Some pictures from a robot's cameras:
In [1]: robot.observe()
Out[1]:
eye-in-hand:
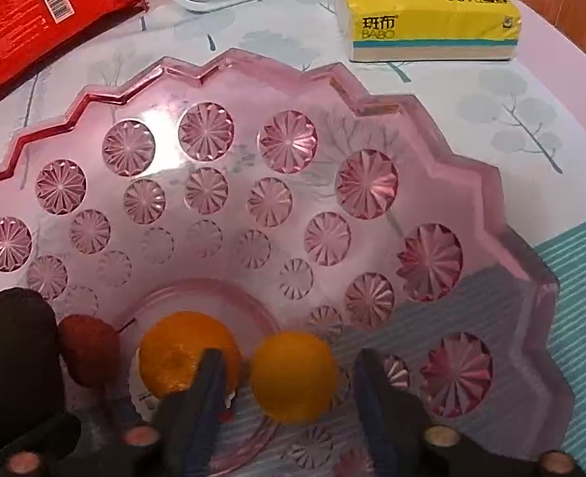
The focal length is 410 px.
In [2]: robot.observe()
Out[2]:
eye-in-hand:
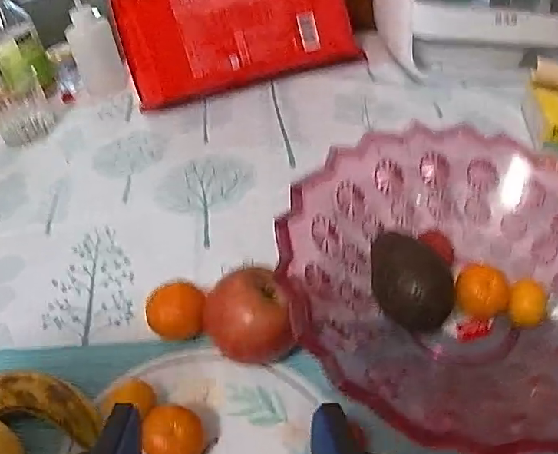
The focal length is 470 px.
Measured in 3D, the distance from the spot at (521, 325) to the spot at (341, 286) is 13.8 cm.
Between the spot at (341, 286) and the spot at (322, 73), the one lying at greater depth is the spot at (322, 73).
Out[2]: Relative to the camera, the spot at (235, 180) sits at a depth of 45.5 cm.
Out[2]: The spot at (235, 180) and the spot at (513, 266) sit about 26.8 cm from each other.
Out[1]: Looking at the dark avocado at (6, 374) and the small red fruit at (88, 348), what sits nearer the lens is the dark avocado.
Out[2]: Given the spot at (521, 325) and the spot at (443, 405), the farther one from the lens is the spot at (521, 325).
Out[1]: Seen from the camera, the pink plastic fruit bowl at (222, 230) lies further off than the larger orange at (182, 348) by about 5.8 cm.
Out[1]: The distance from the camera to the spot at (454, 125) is 23.8 cm.
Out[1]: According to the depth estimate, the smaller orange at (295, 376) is 13.8 cm from the camera.
